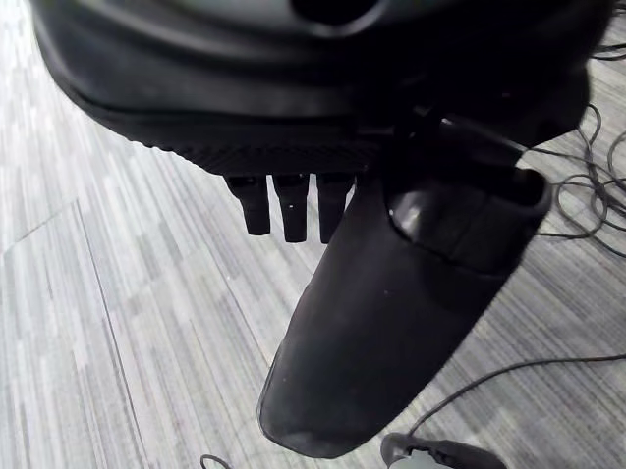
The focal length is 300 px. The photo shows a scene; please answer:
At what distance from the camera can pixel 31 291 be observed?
95.8 centimetres

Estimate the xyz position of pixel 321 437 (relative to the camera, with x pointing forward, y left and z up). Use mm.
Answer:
(100, -3, -70)

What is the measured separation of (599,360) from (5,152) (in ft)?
7.074

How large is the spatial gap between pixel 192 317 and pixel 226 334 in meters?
0.111

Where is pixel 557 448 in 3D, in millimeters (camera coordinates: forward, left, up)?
(448, -403, -353)

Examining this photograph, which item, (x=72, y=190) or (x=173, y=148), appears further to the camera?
(x=72, y=190)

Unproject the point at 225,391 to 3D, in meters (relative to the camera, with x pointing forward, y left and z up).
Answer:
(0.649, 0.192, -0.348)

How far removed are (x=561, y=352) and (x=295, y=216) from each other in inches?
24.26

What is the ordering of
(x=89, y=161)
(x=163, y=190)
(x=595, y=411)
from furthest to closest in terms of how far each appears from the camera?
1. (x=89, y=161)
2. (x=163, y=190)
3. (x=595, y=411)

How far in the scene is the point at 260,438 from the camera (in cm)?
58.9

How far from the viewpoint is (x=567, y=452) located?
1.450 feet

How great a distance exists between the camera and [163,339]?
748 mm

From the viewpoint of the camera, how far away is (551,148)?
2.149 feet

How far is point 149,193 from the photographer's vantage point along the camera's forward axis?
980 millimetres

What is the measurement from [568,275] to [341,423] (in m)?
0.663

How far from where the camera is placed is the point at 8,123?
4.889 feet

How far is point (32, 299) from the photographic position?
94.3cm

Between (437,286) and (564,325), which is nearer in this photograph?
(437,286)

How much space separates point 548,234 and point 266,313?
0.632 m

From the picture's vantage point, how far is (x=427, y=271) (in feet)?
0.199

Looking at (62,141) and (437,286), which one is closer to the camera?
(437,286)

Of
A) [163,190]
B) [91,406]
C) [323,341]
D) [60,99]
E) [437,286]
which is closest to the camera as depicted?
[437,286]

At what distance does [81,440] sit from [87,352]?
0.205 metres
